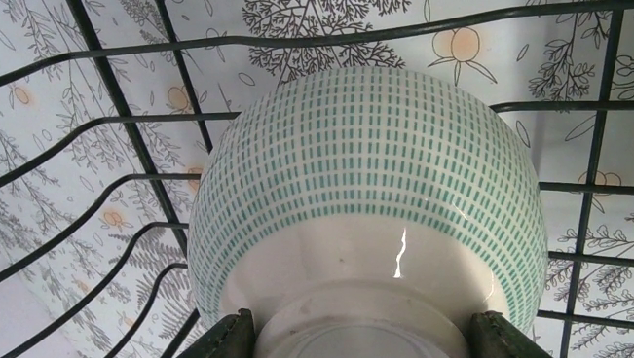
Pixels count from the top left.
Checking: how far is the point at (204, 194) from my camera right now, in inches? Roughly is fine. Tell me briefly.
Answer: Along the camera's viewing axis, the point at (204, 194) is 4 in out.
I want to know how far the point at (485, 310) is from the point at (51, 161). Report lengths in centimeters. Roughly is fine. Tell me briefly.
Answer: From the point at (485, 310) to the point at (51, 161) it is 25 cm.
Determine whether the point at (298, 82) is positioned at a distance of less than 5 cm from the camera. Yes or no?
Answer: no
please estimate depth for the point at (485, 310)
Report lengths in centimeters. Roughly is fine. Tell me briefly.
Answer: In camera coordinates, the point at (485, 310) has a depth of 9 cm.
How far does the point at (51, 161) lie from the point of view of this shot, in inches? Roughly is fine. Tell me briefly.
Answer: Relative to the camera, the point at (51, 161) sits at a depth of 10 in.
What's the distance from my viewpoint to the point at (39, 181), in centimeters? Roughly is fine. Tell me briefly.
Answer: Looking through the camera, the point at (39, 181) is about 26 cm away.
